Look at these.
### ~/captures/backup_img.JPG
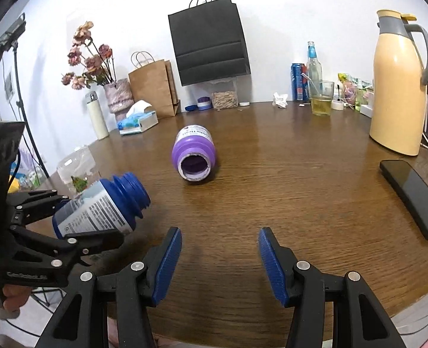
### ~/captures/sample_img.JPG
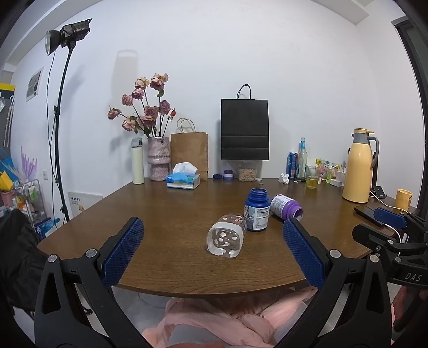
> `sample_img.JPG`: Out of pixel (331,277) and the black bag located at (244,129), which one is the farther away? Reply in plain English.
Checking pixel (331,277) against the black bag located at (244,129), the farther from the camera turns out to be the black bag located at (244,129).
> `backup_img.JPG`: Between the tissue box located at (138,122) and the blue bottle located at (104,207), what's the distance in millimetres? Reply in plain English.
Measured in 3D, the distance from the tissue box located at (138,122) to the blue bottle located at (104,207) is 526 mm.
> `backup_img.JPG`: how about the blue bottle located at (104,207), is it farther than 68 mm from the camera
Yep
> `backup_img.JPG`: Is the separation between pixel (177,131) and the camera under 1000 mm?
Yep
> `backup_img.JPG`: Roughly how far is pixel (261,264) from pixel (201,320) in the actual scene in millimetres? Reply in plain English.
Taking depth into account, pixel (261,264) and pixel (201,320) are 68 mm apart.
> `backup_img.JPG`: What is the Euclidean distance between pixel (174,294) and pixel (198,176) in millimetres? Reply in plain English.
The Euclidean distance from pixel (174,294) to pixel (198,176) measures 151 mm.
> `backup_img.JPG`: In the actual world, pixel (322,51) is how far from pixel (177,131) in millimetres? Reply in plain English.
The segment joining pixel (322,51) and pixel (177,131) has a length of 653 mm.
